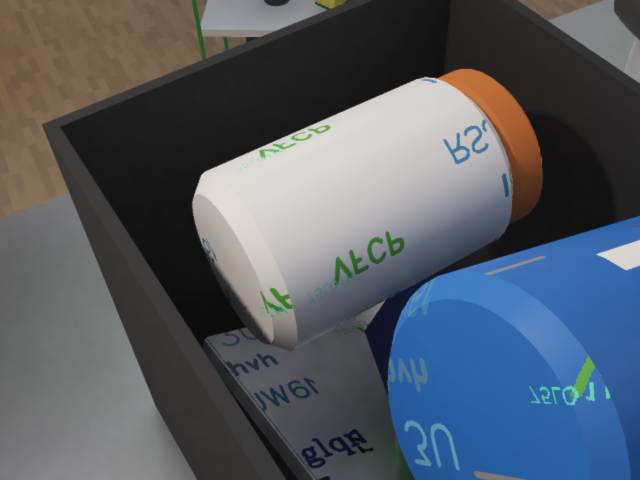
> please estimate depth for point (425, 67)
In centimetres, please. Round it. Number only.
39
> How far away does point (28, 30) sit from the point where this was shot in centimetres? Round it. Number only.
211
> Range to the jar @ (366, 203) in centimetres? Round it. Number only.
27
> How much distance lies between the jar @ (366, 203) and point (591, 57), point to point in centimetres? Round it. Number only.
12
